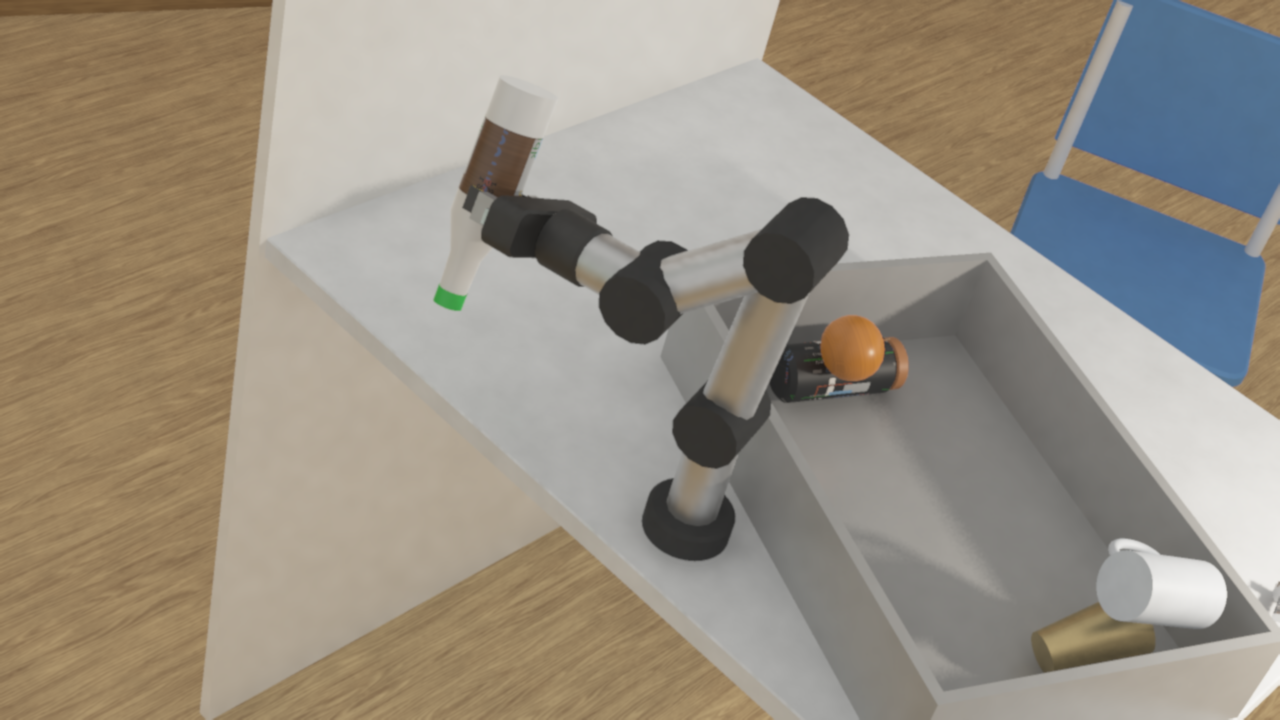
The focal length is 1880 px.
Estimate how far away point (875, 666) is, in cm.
173.9
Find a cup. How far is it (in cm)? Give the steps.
Location: (1090, 640)
Opposite edges: (1032, 644), (1145, 624)
Size in the image = √((1145 − 1032)² + (644 − 624)²) = 115 px
True size ≈ 11.1 cm
Distance from the camera = focal length × true size / size in the image = 1880 × 11.1 / 115 = 181.5 cm
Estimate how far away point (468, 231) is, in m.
1.810
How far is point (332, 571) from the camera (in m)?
2.671
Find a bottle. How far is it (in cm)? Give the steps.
Location: (494, 175)
Opposite edges: (446, 308), (530, 83)
Size in the image = √((530 − 446)² + (308 − 83)²) = 240 px
True size ≈ 23.8 cm
Distance from the camera = focal length × true size / size in the image = 1880 × 23.8 / 240 = 186.4 cm
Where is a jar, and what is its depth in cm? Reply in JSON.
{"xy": [819, 383], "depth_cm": 207.0}
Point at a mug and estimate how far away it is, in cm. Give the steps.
Location: (1159, 587)
Opposite edges: (1099, 572), (1222, 609)
Size in the image = √((1222 − 1099)² + (609 − 572)²) = 128 px
True size ≈ 12.7 cm
Distance from the camera = focal length × true size / size in the image = 1880 × 12.7 / 128 = 186.5 cm
